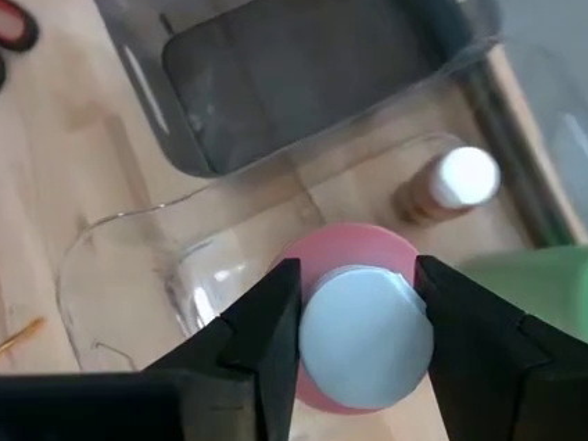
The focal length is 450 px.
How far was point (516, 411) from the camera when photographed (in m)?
0.062

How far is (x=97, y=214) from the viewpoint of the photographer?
317 millimetres

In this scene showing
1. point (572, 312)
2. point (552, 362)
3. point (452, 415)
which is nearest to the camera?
point (552, 362)

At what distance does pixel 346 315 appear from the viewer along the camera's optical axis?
3.79 inches

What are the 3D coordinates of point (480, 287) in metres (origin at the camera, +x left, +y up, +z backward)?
(-0.036, -0.013, -0.085)

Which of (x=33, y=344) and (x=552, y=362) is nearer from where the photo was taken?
(x=552, y=362)

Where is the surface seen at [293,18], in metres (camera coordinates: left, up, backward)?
(0.000, 0.146, -0.324)

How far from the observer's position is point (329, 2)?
325 mm

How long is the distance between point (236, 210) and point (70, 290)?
0.123m

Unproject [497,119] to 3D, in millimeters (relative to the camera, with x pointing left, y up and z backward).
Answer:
(-141, 70, -302)

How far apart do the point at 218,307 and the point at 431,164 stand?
0.172 m

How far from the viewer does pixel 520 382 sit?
0.196 feet

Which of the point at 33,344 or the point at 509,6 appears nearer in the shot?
the point at 33,344

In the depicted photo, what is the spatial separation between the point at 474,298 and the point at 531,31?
1.307ft

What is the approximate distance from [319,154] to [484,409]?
0.255 metres

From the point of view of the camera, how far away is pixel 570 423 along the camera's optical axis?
0.165 feet

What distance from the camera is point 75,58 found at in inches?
12.94

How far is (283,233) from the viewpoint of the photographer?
1.015 feet

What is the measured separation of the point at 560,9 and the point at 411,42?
0.181 m

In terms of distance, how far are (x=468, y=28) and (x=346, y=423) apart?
0.845 feet

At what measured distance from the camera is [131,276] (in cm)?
31.4

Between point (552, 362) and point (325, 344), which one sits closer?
point (552, 362)

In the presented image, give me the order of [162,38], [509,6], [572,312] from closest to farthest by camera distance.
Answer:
[572,312]
[162,38]
[509,6]
